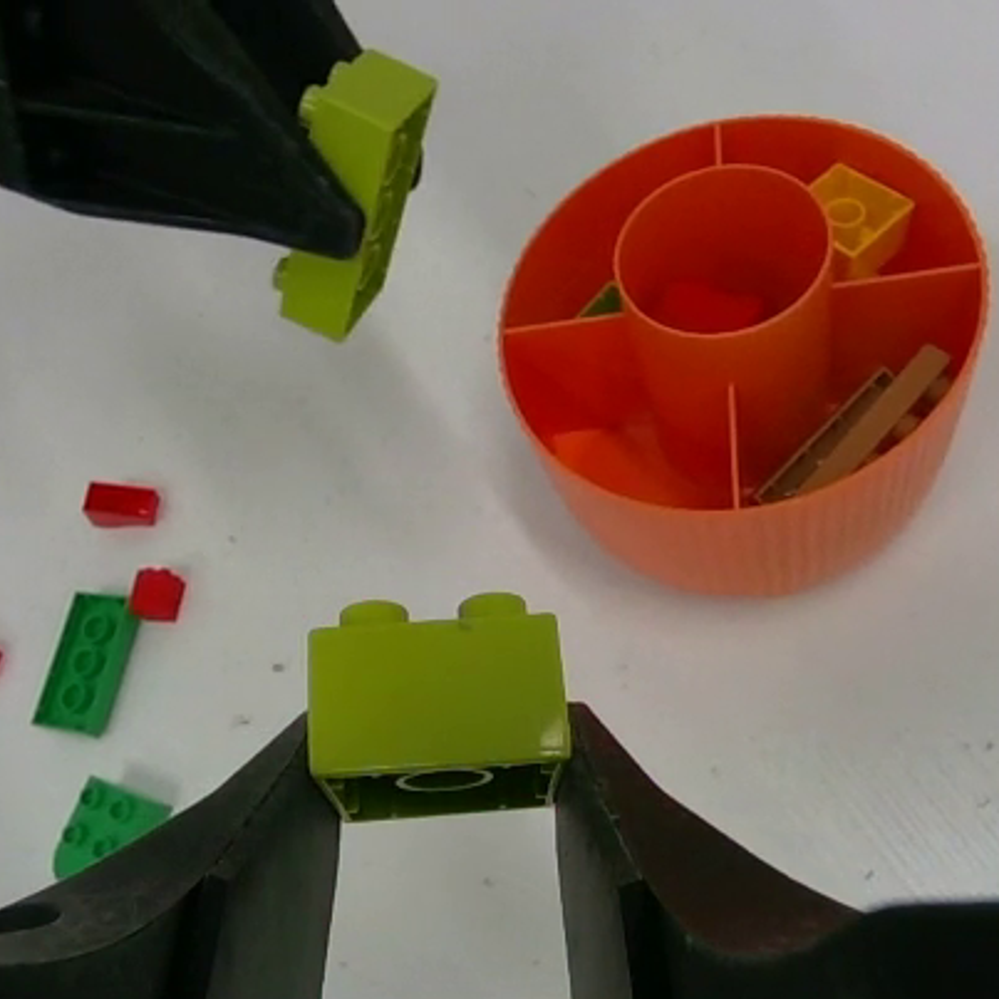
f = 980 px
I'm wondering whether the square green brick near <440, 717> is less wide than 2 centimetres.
no

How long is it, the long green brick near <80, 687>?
6.3 centimetres

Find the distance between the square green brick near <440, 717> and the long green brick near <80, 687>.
35.4 centimetres

